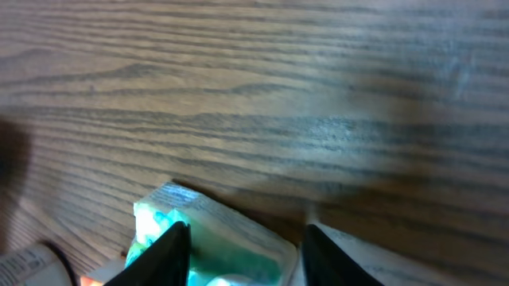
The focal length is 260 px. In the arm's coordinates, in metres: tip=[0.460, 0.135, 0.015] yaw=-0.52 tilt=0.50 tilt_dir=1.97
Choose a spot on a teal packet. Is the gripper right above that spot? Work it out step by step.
Teal packet: at (242, 257)
Spot straight below the gripper: (271, 215)
Gap right in the picture: about -0.004 m
Gap up in the picture: about -0.009 m
Picture right, in the arm's axes = (cos(yaw), sin(yaw)) = (cos(-0.52), sin(-0.52)) = (0.868, -0.497)
Picture up, in the arm's axes = (-sin(yaw), cos(yaw)) = (0.497, 0.868)
Move = gap right * picture right + gap up * picture up = -0.004 * (0.868, -0.497) + (-0.009) * (0.497, 0.868) = (-0.008, -0.006) m
Target = tip + move = (0.460, 0.135) + (-0.008, -0.006) = (0.452, 0.129) m
Length of the move = sqrt((-0.008)^2 + (-0.006)^2) = 0.010 m
Lined up (within 0.02 m)? 0.010 < 0.02, so yes
